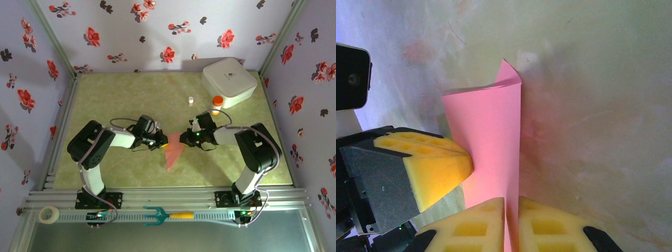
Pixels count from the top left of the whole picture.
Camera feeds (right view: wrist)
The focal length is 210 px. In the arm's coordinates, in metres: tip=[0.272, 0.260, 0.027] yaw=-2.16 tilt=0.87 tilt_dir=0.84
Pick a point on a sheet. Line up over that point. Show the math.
Sheet: at (494, 132)
Spot straight below the gripper: (532, 191)
Gap right in the image ~ -0.025 m
Gap up in the image ~ 0.025 m
Image right, in the arm's axes = (cos(yaw), sin(yaw)) = (cos(-2.16), sin(-2.16)) = (-0.556, -0.831)
Image up, in the arm's axes = (-sin(yaw), cos(yaw)) = (0.831, -0.556)
Move = gap right * image right + gap up * image up = -0.025 * (-0.556, -0.831) + 0.025 * (0.831, -0.556) = (0.035, 0.007) m
Target = tip + move = (0.272, 0.260) + (0.035, 0.007) = (0.307, 0.267) m
Distance to move = sqrt(0.035**2 + 0.007**2) = 0.036 m
Lined up already (within 0.02 m)? 0.036 >= 0.02, so no
